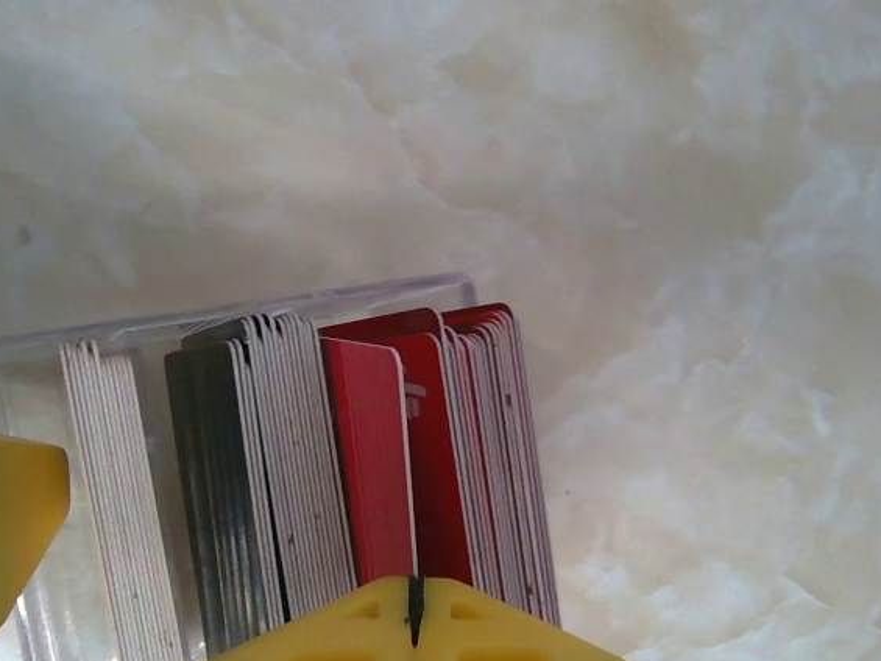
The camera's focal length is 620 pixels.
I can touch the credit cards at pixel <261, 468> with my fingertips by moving 27 millimetres left, 12 millimetres up and 21 millimetres forward.
